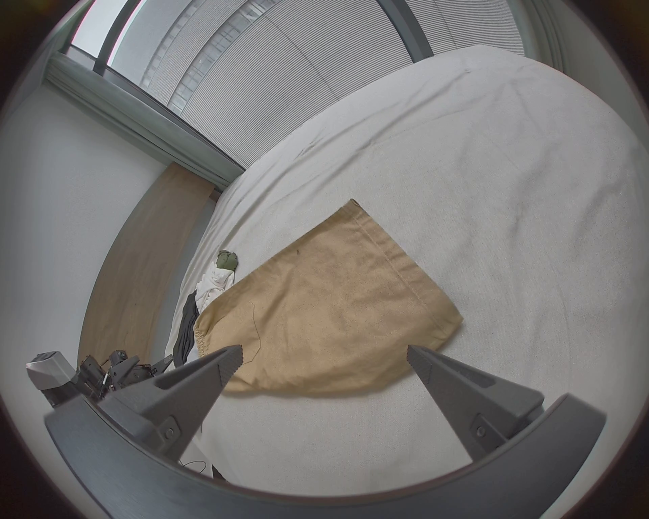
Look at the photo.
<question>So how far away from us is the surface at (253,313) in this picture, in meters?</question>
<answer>0.306</answer>
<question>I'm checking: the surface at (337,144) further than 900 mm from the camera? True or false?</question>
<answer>false</answer>
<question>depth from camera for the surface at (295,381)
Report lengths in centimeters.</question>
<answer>19.2</answer>
